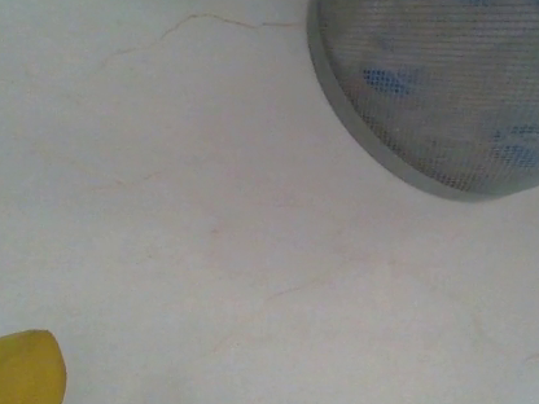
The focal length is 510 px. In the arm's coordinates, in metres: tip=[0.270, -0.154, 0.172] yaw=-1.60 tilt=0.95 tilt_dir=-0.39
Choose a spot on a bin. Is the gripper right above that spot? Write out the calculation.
Bin: pixel (515, 77)
Spot straight below the gripper: (158, 378)
Error right in the picture ≈ 0.120 m
Error up in the picture ≈ 0.121 m
Picture right, in the arm's axes = (cos(yaw), sin(yaw)) = (cos(-1.60), sin(-1.60)) = (-0.029, -1.000)
Picture up, in the arm's axes = (-sin(yaw), cos(yaw)) = (1.000, -0.029)
Move = error right × picture right + error up × picture up = 0.120 × (-0.029, -1.000) + 0.121 × (1.000, -0.029) = (0.118, -0.124) m
Goal = tip + move = (0.270, -0.154) + (0.118, -0.124) = (0.388, -0.278) m
Distance to move = √(0.118² + (-0.124)²) = 0.171 m
Lined up (within 0.02 m)? 0.171 ≥ 0.02, so no
